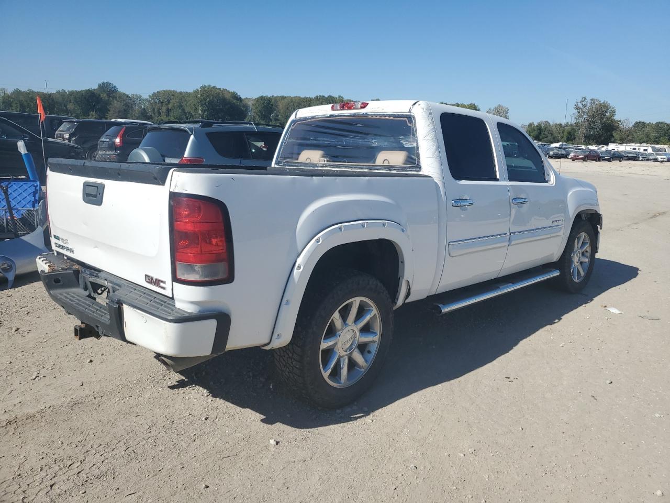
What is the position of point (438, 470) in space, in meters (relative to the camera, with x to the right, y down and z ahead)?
(0.55, 1.17, 2.59)

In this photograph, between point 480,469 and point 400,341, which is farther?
point 400,341

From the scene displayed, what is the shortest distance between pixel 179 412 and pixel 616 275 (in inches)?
238

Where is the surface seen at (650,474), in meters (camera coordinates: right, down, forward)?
(1.70, 1.20, 2.62)

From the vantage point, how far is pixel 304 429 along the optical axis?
2.92 meters

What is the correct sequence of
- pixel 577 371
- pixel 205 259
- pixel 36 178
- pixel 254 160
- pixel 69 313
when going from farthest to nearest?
pixel 254 160, pixel 36 178, pixel 577 371, pixel 69 313, pixel 205 259

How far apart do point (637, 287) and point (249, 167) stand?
5.22 m

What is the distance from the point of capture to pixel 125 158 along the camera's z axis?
40.4 feet

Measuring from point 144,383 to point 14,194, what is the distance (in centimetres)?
372

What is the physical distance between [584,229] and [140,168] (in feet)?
16.4

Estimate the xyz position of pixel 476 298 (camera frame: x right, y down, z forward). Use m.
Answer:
(1.14, 0.38, 3.93)

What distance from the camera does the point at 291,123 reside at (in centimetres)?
476

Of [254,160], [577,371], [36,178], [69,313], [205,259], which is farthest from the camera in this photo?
[254,160]

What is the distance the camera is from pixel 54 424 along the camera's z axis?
284cm

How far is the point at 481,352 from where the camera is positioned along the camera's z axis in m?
4.05

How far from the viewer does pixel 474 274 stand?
4.02 meters

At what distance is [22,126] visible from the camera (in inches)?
494

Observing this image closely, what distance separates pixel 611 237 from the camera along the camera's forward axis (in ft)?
31.1

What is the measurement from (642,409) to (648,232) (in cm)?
817

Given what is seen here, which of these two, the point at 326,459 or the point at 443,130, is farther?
the point at 443,130

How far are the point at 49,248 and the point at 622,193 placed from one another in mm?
18839

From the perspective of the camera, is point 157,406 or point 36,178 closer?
point 157,406

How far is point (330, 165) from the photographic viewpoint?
13.9ft
